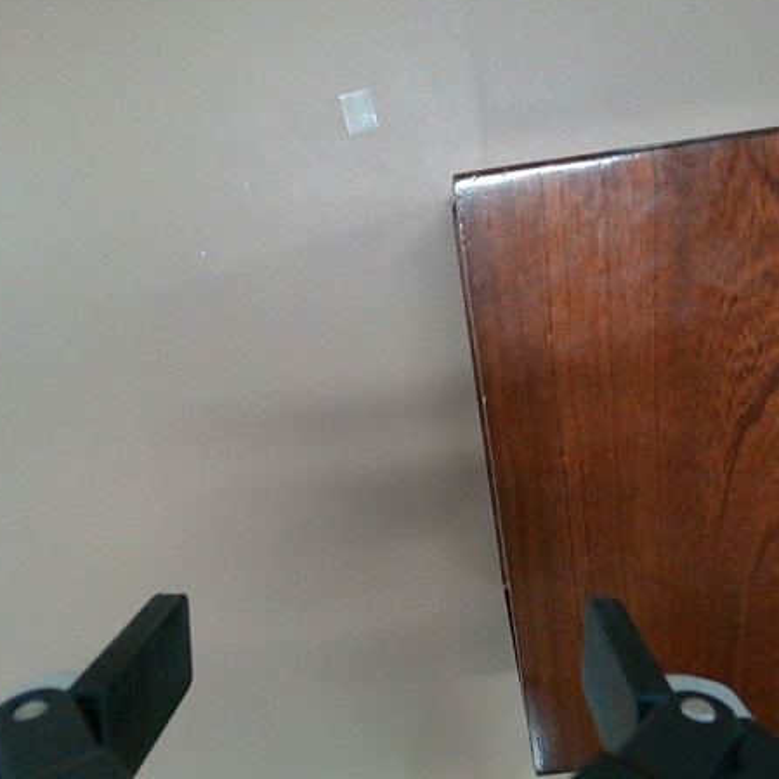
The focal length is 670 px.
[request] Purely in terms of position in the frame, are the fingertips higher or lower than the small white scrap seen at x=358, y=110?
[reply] lower
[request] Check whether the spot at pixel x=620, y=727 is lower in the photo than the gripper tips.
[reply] yes
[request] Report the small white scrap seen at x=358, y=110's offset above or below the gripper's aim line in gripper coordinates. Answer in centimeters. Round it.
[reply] 23 centimeters up
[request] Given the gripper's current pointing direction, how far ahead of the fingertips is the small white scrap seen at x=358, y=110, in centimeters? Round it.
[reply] 37 centimeters
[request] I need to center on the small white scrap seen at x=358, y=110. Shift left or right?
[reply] left
